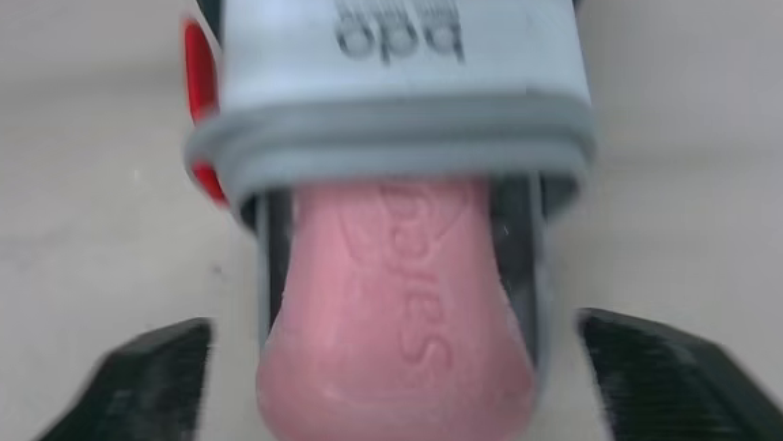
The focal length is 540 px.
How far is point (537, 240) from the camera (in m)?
0.11
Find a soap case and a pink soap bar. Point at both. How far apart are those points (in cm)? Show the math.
Soap case: pixel (393, 49), depth ≈ 9.1 cm
Pink soap bar: pixel (396, 342), depth ≈ 8.4 cm
Difference in the image plane ≈ 4.9 cm
Depth difference = 9.1 - 8.4 = 0.7 cm
Total distance = √(difference in the image plane² + depth difference²) = √(4.9² + 0.7²) = 4.9 cm
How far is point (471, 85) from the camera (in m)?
0.09
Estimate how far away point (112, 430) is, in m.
0.06
